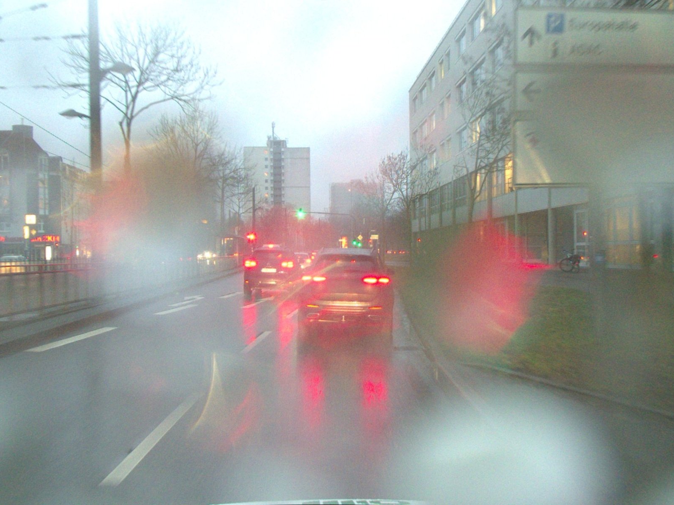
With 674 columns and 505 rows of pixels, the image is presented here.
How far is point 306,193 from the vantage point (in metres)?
12.3

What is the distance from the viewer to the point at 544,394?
24.4 feet

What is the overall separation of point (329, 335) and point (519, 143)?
4.61 m

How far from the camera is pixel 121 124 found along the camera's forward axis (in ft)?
74.8

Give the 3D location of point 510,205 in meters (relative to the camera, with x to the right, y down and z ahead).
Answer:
(2.60, -0.68, 10.26)

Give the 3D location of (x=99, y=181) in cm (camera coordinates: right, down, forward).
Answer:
(-624, -178, 1769)

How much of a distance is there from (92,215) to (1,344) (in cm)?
821

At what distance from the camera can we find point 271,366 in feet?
39.6

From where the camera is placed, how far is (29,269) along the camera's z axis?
1260 cm

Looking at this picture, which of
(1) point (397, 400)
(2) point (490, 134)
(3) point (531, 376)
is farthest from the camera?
(1) point (397, 400)

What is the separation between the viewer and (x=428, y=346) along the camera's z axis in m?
10.5

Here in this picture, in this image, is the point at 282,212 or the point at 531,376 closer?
the point at 531,376

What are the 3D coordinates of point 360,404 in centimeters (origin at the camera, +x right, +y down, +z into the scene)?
(41, 256, 1207)

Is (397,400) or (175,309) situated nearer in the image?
(397,400)

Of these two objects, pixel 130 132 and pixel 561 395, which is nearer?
pixel 561 395

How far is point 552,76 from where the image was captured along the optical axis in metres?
9.99

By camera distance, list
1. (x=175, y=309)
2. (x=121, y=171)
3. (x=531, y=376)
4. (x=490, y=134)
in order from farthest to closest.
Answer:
1. (x=121, y=171)
2. (x=175, y=309)
3. (x=490, y=134)
4. (x=531, y=376)

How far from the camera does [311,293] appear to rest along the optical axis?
1228cm

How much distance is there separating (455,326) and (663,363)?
485cm

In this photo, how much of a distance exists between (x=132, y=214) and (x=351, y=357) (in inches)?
543

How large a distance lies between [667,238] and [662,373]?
1779 cm

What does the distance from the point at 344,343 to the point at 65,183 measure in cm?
4283

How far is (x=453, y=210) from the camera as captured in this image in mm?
10360
